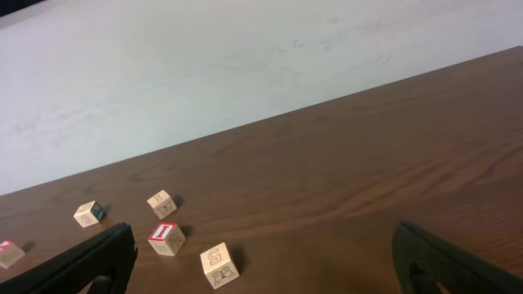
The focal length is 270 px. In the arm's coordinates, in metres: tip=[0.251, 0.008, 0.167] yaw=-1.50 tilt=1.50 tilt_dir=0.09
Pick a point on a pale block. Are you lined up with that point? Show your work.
Pale block: at (162, 204)
Going straight down, the gripper lands: below the image
Error right in the image ≈ -0.206 m
Error up in the image ≈ 0.248 m
Image right, in the arm's axes = (cos(yaw), sin(yaw)) = (cos(-1.50), sin(-1.50)) = (0.071, -0.997)
Image up, in the arm's axes = (-sin(yaw), cos(yaw)) = (0.997, 0.071)
Move = error right * image right + error up * image up = -0.206 * (0.071, -0.997) + 0.248 * (0.997, 0.071) = (0.233, 0.223) m
Goal = tip + move = (0.251, 0.008) + (0.233, 0.223) = (0.484, 0.231) m
Distance to move = sqrt(0.233^2 + 0.223^2) = 0.323 m
Lined up (within 0.02 m)? 0.323 >= 0.02, so no
